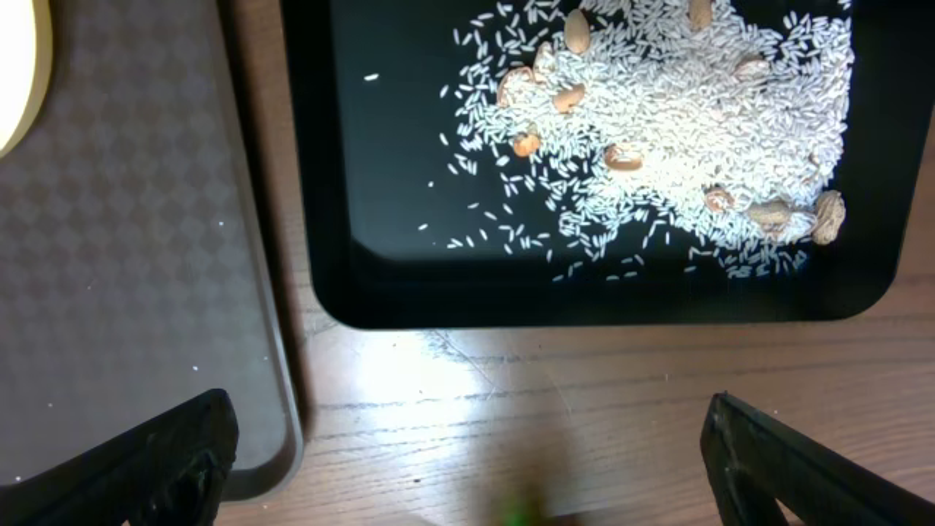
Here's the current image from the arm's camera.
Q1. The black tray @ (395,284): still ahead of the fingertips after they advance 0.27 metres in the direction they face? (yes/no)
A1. no

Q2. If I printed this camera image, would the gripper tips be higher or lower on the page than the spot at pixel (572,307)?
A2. lower

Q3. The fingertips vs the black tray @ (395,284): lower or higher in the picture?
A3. lower

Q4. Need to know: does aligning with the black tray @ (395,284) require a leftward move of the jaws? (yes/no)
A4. yes

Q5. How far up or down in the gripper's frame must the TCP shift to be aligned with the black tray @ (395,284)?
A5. down by 0.049 metres

